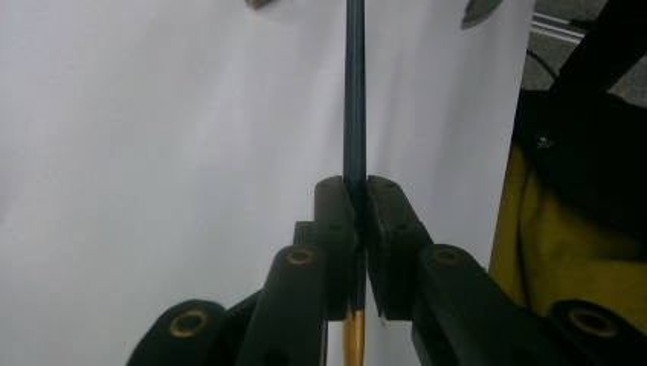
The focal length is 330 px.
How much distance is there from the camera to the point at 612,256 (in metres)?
0.222

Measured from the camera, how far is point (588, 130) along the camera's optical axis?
10.66 inches

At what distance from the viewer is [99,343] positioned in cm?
16.2

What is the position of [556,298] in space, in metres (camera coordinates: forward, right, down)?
(0.227, 0.161, 0.079)

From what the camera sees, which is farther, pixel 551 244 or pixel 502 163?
pixel 551 244

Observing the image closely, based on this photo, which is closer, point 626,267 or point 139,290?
point 139,290

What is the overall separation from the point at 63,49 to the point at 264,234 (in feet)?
0.585

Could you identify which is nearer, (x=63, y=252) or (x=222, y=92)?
(x=63, y=252)

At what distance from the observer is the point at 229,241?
181 millimetres

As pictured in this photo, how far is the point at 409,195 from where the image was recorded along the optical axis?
0.643 feet

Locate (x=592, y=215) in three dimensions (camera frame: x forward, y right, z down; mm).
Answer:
(227, 186, 22)

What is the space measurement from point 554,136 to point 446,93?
11.9 centimetres

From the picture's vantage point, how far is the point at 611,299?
0.696ft

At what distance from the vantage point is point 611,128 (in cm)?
27.1

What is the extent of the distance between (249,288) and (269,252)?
0.070 ft

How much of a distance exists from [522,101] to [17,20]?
0.386m

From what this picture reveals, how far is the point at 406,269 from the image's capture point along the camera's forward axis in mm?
68

